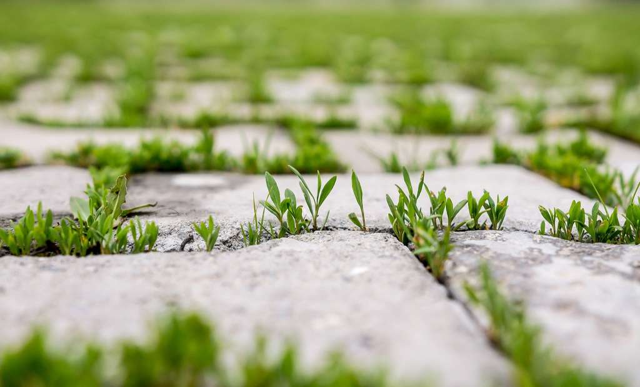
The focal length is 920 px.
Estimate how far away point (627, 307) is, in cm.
30.3
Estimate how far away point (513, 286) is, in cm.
31.6
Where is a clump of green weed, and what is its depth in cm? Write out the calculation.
Pixel: (150, 155)
Endpoints: (50, 155), (230, 157)
Apparent size = √((230 - 50)² + (157 - 155)²) = 180 px
True size ≈ 9.3 cm
Distance from the camera = focal length · true size / apparent size = 920 · 9.3 / 180 = 47.5 cm
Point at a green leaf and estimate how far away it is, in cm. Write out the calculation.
Pixel: (356, 188)
Endpoints: (352, 169), (361, 208)
Apparent size = √((361 - 352)² + (208 - 169)²) = 40 px
True size ≈ 1.6 cm
Distance from the camera = focal length · true size / apparent size = 920 · 1.6 / 40 = 36.8 cm
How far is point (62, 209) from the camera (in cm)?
39.8
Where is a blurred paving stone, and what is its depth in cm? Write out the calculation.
Pixel: (340, 204)
Endpoints: (132, 204), (589, 201)
Apparent size = √((589 - 132)² + (204 - 201)²) = 457 px
True size ≈ 21.0 cm
Distance from the camera = focal length · true size / apparent size = 920 · 21.0 / 457 = 42.3 cm
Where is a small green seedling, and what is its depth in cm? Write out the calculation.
Pixel: (275, 203)
Endpoints: (267, 172), (284, 235)
Apparent size = √((284 - 267)² + (235 - 172)²) = 65 px
True size ≈ 2.6 cm
Distance from the camera = focal length · true size / apparent size = 920 · 2.6 / 65 = 36.8 cm
